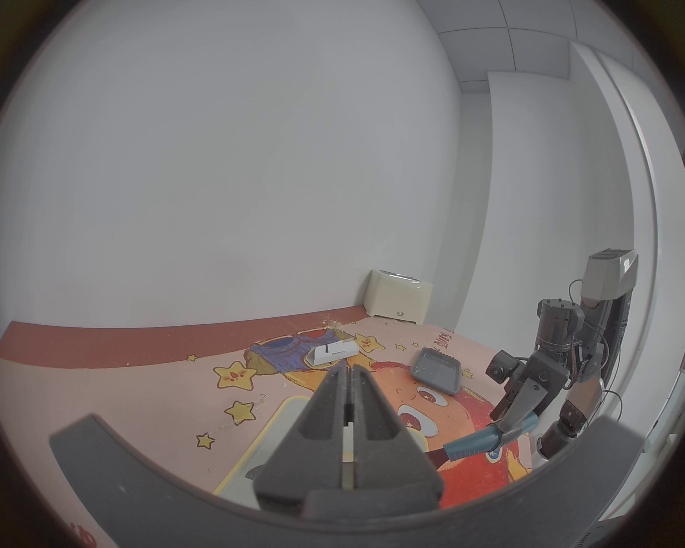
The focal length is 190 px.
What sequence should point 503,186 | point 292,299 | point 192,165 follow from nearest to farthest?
point 192,165
point 292,299
point 503,186

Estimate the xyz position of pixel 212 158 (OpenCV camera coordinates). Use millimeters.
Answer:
(-239, -209, 260)

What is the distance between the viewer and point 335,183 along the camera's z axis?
0.487 m

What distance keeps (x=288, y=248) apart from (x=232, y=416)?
0.359 meters

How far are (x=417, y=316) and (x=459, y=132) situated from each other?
161.4 centimetres

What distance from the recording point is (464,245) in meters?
1.265

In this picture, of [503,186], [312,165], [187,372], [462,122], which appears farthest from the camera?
[462,122]

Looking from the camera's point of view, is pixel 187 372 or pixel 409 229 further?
pixel 409 229

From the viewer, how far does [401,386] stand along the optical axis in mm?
304

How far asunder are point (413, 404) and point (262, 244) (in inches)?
16.79

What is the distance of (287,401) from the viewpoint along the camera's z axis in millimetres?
216

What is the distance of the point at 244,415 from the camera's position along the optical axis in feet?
0.571

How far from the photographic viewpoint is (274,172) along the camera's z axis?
0.357 metres

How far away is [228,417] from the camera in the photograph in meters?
0.163

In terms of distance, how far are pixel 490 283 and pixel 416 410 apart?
1.253 meters

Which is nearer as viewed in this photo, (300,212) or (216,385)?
(216,385)

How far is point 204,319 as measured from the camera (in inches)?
12.85

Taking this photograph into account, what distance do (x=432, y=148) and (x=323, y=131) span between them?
79.9cm

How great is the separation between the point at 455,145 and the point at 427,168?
25.73 inches

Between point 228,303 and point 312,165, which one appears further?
point 312,165

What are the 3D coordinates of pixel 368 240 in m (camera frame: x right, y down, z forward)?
(0.090, -0.120, 0.667)

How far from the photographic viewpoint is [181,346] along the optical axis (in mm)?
239

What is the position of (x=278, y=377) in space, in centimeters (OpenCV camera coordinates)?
(-10.3, 16.3, 26.0)
